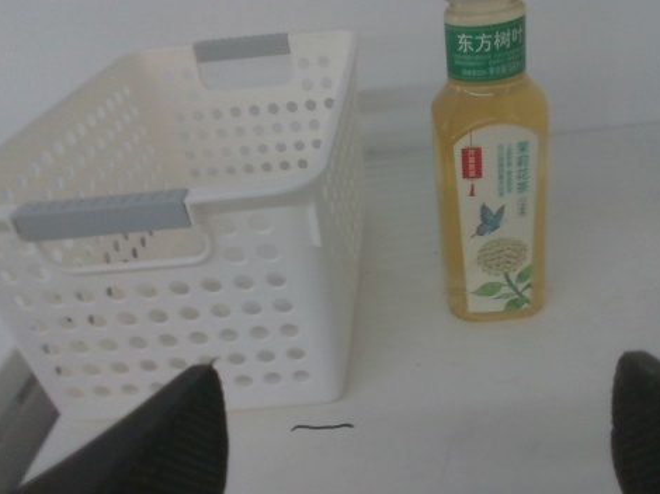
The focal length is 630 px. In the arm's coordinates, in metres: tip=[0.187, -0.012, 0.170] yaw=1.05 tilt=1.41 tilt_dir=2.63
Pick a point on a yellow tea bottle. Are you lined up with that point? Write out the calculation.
Yellow tea bottle: pixel (490, 107)
Going straight down, the gripper lands: below the image
Error right in the image ≈ 0.043 m
Error up in the image ≈ 0.219 m
Image right, in the arm's axes = (cos(yaw), sin(yaw)) = (cos(1.05), sin(1.05)) = (0.498, 0.867)
Image up, in the arm's axes = (-sin(yaw), cos(yaw)) = (-0.867, 0.498)
Move = error right × image right + error up × image up = 0.043 × (0.498, 0.867) + 0.219 × (-0.867, 0.498) = (-0.168, 0.146) m
New position = tip + move = (0.187, -0.012) + (-0.168, 0.146) = (0.019, 0.134) m
Length of the move = √((-0.168)² + 0.146²) = 0.223 m
Lined up (within 0.02 m)? 0.223 ≥ 0.02, so no
